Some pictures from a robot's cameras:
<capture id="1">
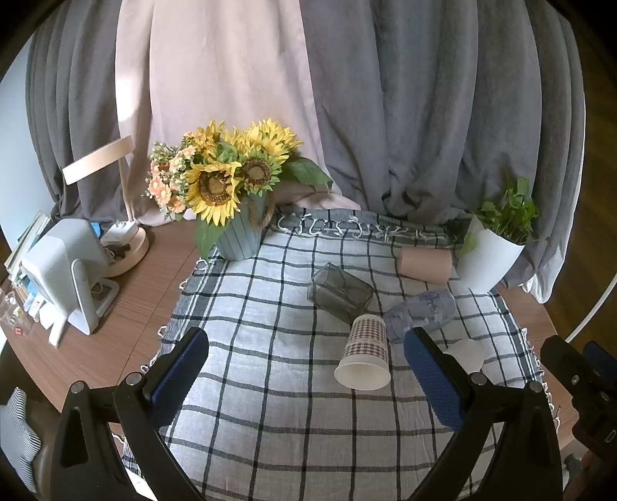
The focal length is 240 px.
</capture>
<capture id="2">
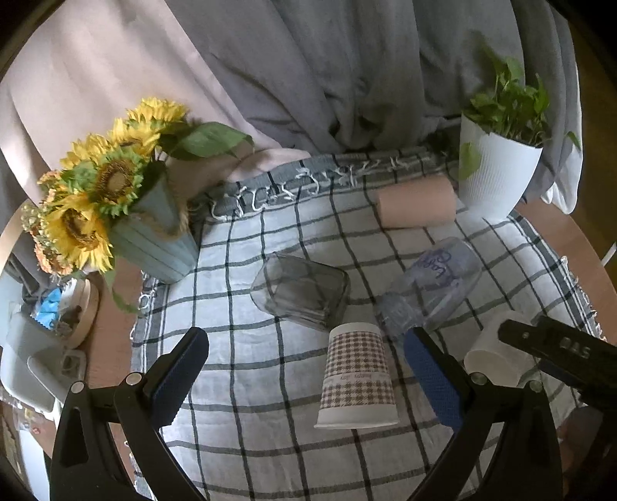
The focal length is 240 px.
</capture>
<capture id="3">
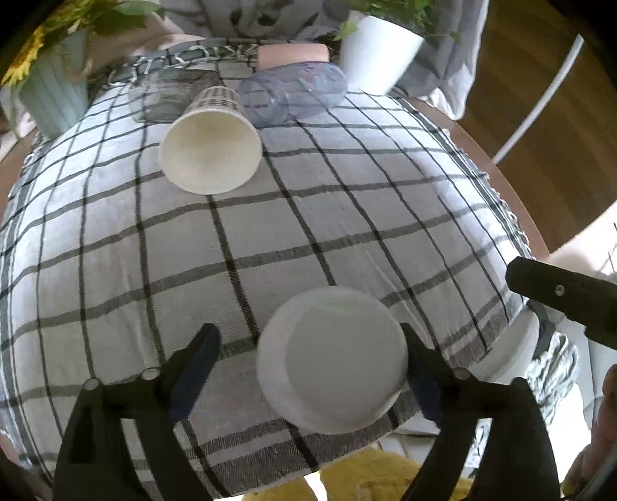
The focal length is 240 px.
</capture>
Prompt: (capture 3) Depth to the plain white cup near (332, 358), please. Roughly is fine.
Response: 8cm

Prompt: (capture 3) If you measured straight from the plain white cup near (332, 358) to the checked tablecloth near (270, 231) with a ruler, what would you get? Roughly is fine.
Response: 11cm

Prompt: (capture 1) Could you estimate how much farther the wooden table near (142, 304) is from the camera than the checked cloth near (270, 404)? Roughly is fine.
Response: 11cm

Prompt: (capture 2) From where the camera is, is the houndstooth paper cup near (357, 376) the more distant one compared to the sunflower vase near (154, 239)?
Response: nope

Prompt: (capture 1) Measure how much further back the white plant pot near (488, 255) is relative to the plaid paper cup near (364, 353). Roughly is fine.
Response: 11cm

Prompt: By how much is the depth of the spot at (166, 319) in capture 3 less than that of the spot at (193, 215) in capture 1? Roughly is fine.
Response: 49cm

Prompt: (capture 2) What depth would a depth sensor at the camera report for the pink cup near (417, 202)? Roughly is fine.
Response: 28cm

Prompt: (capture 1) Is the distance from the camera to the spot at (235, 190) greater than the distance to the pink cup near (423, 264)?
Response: nope

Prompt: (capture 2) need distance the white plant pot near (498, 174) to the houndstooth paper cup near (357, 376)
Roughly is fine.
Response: 32cm

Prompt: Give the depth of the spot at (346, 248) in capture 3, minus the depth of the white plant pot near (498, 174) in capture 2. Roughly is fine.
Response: -6cm

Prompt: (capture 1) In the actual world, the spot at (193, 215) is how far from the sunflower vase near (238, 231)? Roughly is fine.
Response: 28cm

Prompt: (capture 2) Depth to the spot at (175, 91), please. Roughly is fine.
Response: 25cm

